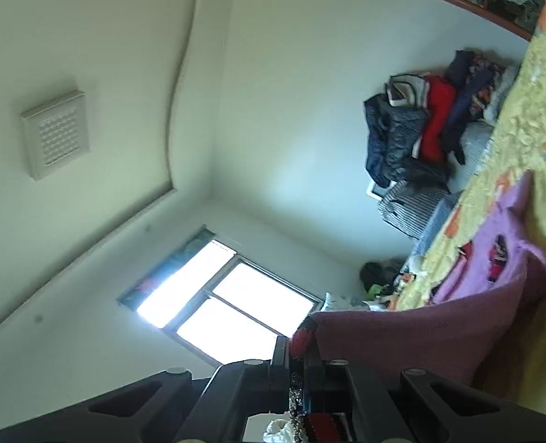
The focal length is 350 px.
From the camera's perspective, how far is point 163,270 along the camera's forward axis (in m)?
3.229

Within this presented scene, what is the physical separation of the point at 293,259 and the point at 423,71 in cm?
217.4

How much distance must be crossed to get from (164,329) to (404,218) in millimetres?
2098

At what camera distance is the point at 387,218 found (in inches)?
91.31

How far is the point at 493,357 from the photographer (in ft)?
0.824

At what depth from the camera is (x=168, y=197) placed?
11.319 feet

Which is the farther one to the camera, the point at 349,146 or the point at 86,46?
the point at 349,146

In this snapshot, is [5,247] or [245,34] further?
[245,34]

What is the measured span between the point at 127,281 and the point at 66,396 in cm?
122.4

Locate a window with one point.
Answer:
[224,304]

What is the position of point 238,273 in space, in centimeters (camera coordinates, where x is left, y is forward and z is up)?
(33.6, 335.3, -49.6)

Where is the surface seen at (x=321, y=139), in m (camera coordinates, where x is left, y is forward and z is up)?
(-0.415, 3.027, 0.724)

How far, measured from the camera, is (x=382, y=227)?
3.138 m

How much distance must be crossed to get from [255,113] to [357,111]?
99.2 cm

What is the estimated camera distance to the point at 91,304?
2.805m

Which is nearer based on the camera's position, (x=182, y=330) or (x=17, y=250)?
(x=17, y=250)

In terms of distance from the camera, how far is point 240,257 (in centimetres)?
347.1

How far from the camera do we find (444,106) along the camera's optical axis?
6.273 ft
